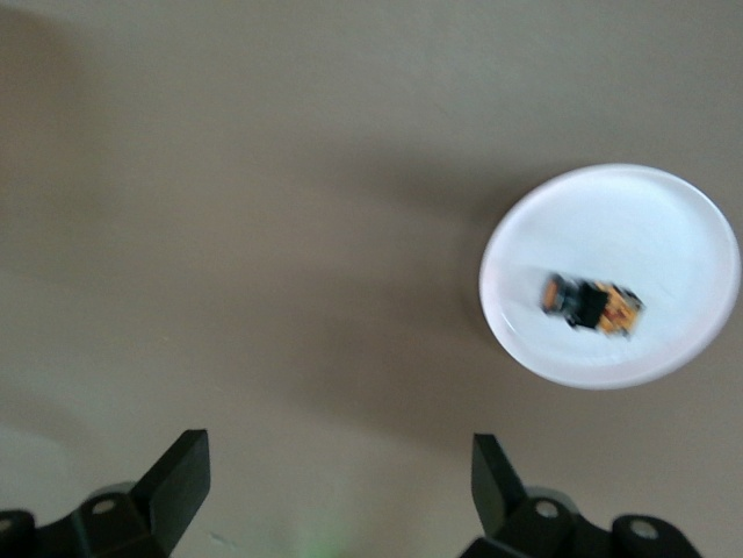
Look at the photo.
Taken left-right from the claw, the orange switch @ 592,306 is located 0.182m to the right.
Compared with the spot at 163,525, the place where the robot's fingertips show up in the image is higher.
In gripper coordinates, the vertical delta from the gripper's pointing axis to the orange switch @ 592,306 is 0.018m up.
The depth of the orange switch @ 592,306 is 0.348m.
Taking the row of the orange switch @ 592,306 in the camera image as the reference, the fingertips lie below it.
